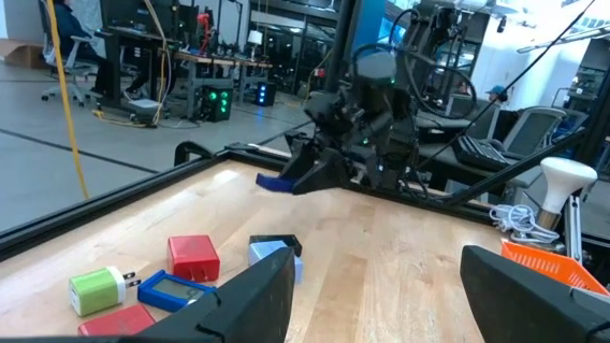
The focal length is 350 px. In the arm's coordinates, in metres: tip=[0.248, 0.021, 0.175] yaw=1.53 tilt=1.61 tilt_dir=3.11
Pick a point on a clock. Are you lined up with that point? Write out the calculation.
Clock: pixel (275, 180)
Going straight down, the gripper lands: below the image
Gap right in the image ≈ -0.084 m
Gap up in the image ≈ 0.337 m
Image right, in the arm's axes = (cos(yaw), sin(yaw)) = (cos(1.53), sin(1.53)) = (0.041, 0.999)
Image up, in the arm's axes = (-sin(yaw), cos(yaw)) = (-0.999, 0.041)
Move = gap right · image right + gap up · image up = -0.084 · (0.041, 0.999) + 0.337 · (-0.999, 0.041) = (-0.340, -0.070) m
New position = tip + move = (0.248, 0.021) + (-0.340, -0.070) = (-0.092, -0.049) m
Length of the move = √((-0.340)² + (-0.070)²) = 0.347 m
Lined up (within 0.02 m)? 0.347 ≥ 0.02, so no
